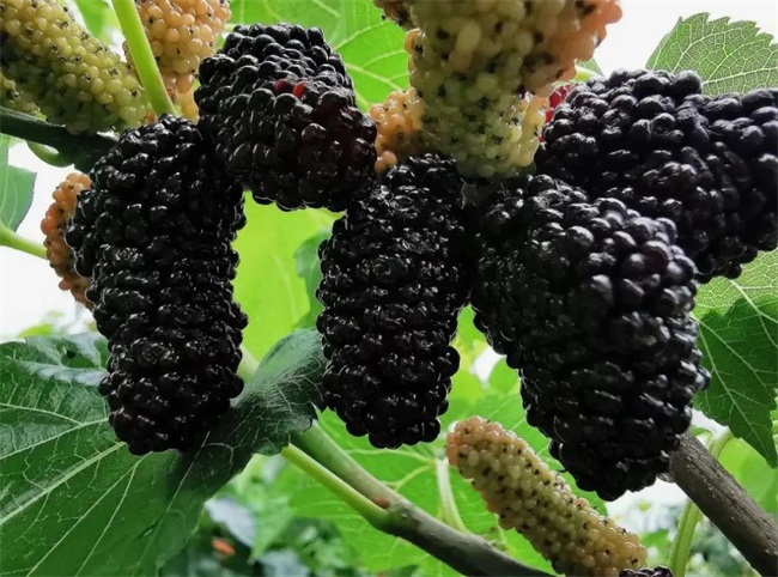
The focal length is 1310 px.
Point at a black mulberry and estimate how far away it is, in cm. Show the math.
Location: (162, 283)
Opposite edges: (155, 125), (169, 448)
Size in pixels = √((169 − 155)² + (448 − 125)²) = 323 px
Physical size ≈ 3.4 cm
Distance = focal length × physical size / size in pixels = 1310 × 3.4 / 323 = 13.8 cm
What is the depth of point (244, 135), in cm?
13.2
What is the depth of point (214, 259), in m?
0.141
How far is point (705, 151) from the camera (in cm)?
13.0
